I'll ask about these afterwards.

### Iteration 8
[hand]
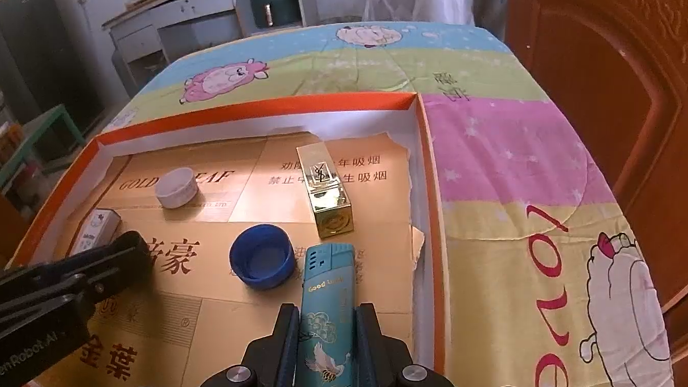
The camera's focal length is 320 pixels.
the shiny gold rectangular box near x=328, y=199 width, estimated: 1.8 centimeters

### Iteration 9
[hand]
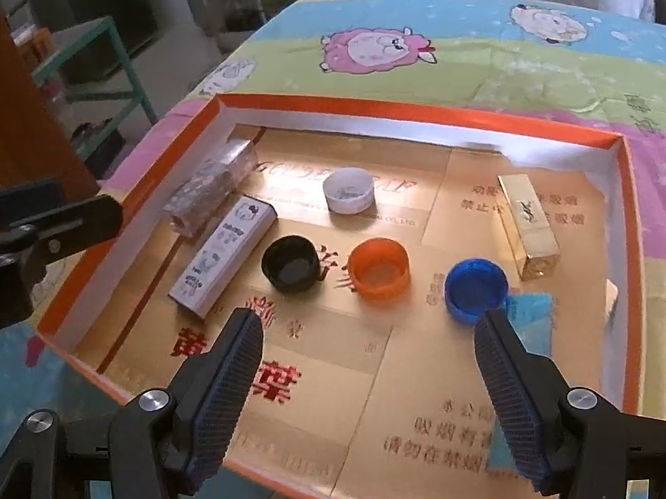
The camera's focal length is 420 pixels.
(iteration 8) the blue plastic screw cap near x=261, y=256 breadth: 3.1 centimeters
